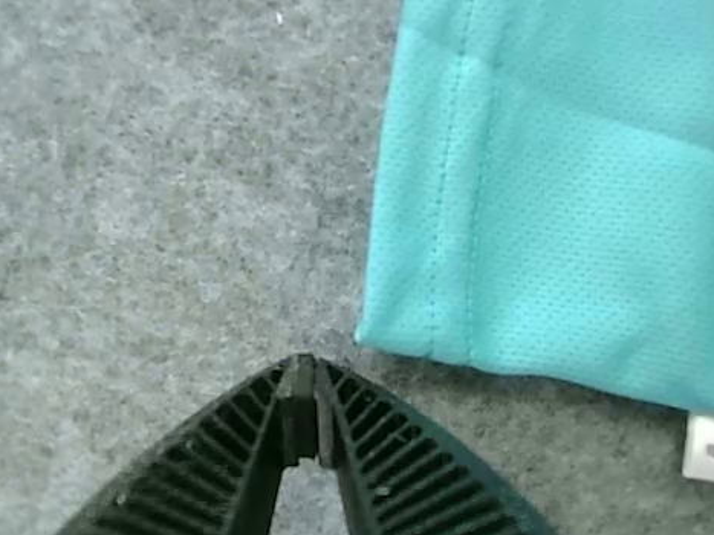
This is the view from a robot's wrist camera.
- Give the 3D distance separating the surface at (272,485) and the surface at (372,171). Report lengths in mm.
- 59 mm
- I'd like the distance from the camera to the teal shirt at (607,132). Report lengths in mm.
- 120 mm
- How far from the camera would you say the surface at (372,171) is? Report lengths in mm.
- 132 mm
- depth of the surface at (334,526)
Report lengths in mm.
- 136 mm
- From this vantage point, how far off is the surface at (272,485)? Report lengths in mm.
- 108 mm
